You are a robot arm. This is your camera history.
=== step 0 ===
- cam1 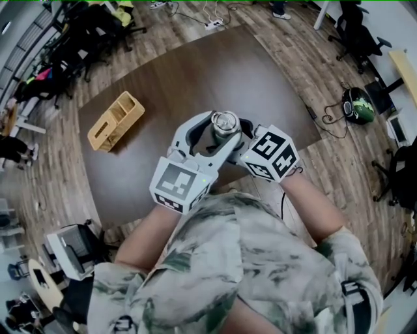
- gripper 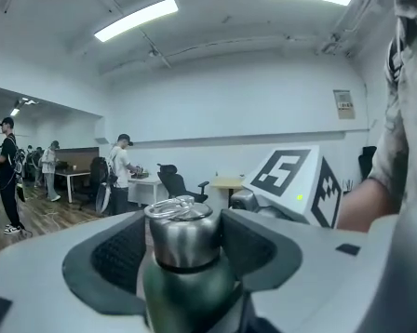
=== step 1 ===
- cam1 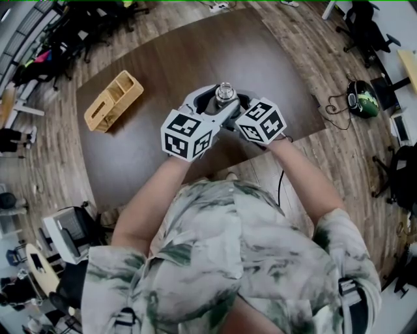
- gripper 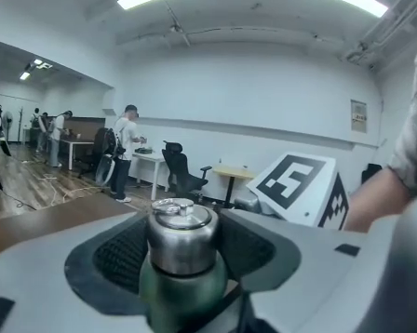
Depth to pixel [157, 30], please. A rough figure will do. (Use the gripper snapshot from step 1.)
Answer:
2.0 m
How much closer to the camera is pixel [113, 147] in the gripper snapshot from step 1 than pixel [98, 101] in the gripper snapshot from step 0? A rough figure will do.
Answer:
0.6 m
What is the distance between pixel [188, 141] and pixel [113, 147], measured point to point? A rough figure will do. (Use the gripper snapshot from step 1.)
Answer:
1.4 m
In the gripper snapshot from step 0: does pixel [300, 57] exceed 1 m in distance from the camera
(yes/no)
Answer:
yes
